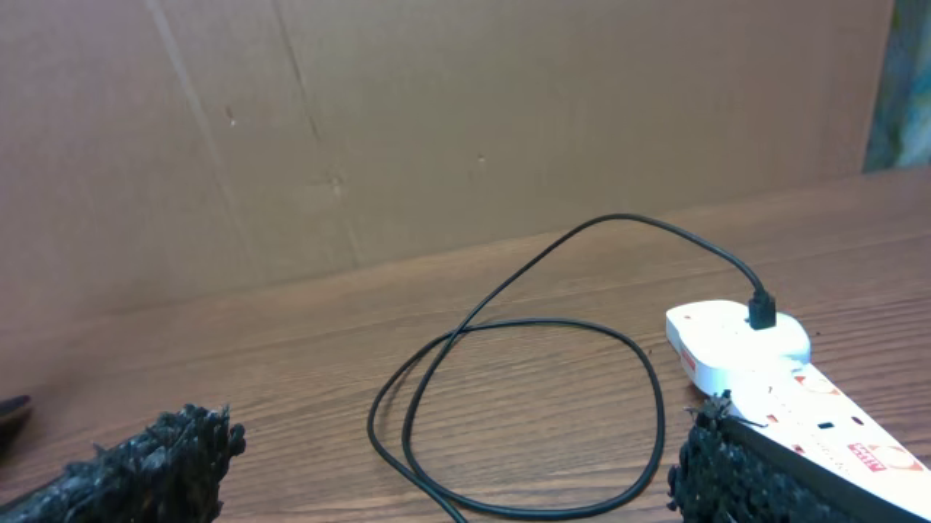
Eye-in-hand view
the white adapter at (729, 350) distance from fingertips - 25.7 cm
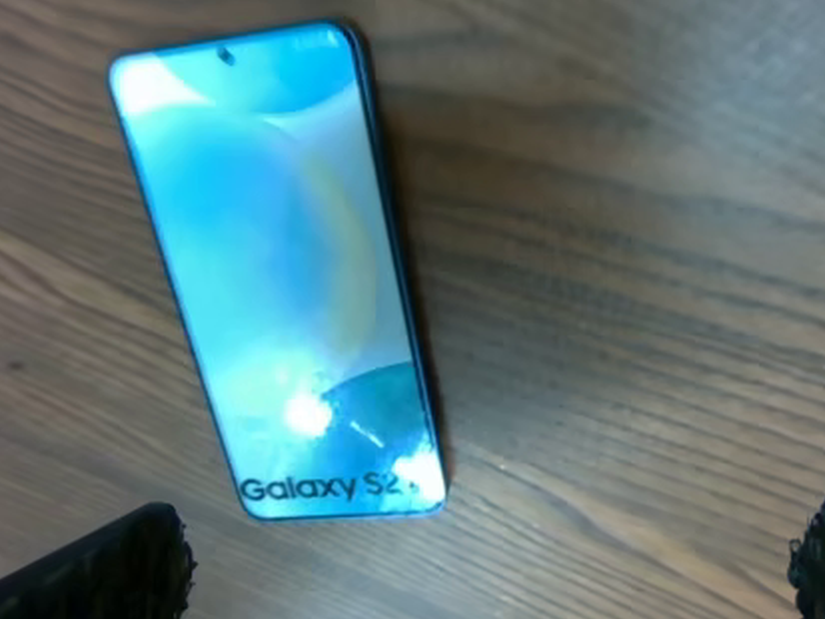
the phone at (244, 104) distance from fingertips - 14.4 cm
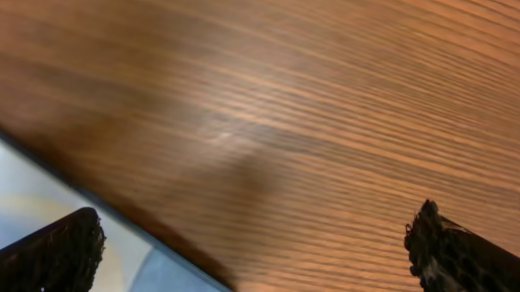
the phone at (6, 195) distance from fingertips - 12.1 cm
